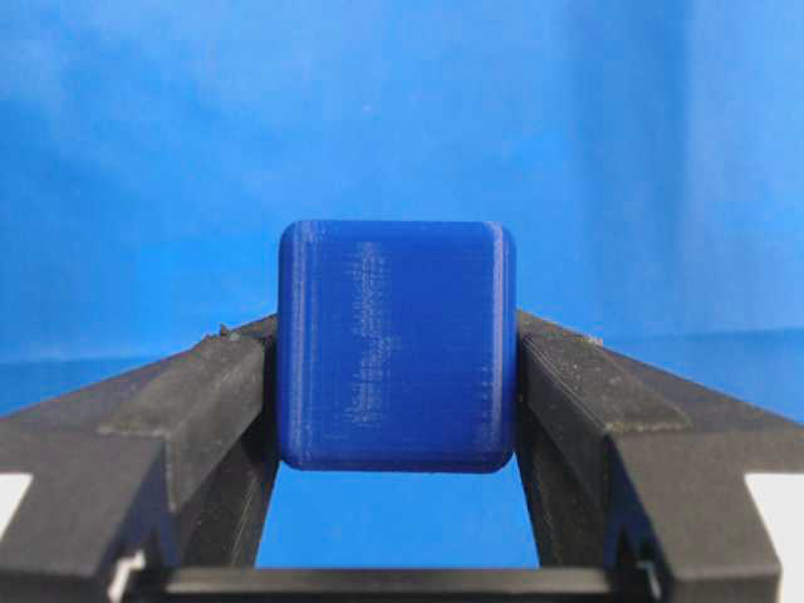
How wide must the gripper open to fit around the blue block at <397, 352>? About 0.039 meters.
